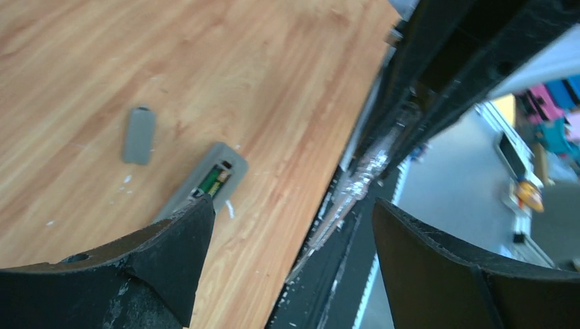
Q: I'd like the distance from the camera to point 232,216. In meters, please. Round it. Digits only.
A: 0.34
Q: Which one is farther, camera-wise: point 42,313 or point 191,105?
A: point 191,105
Q: need distance point 232,216 to point 548,249
In meters, please. Round it. Digits only.
A: 1.46
Q: How far away from the viewer does point 203,236 sit (meters)? Round it. Digits only.
A: 0.13
Q: Depth order question: does point 548,249 come after point 28,261 going away from the camera?
A: yes
Q: Can you estimate how far point 198,273 is from point 191,105 (meters)? Round it. Digits only.
A: 0.26
Q: Need depth of point 198,273 from the camera. In meters, please. Round it. Digits only.
A: 0.12
